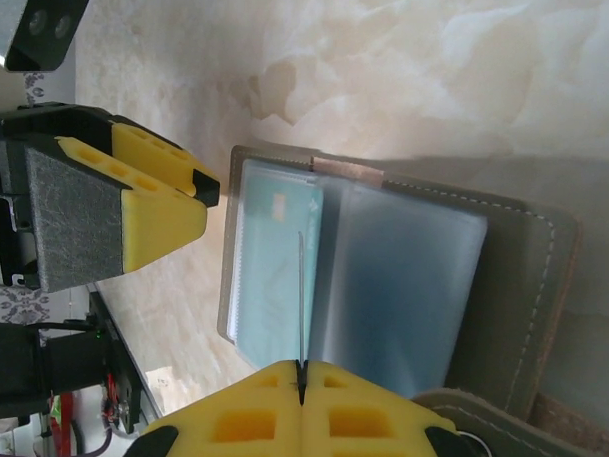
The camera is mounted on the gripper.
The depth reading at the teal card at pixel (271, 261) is 16.7 cm.
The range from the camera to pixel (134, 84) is 34.7 cm.
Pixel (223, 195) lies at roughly 22.6 cm from the camera.
